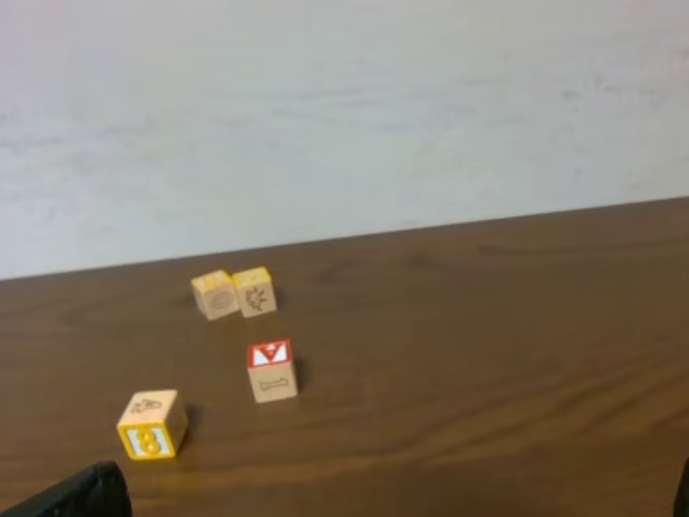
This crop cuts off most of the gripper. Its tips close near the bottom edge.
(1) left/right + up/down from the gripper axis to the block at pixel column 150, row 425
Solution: 14.6 centimetres to the left; 13.3 centimetres down
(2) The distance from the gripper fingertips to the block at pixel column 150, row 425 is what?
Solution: 28.1 centimetres
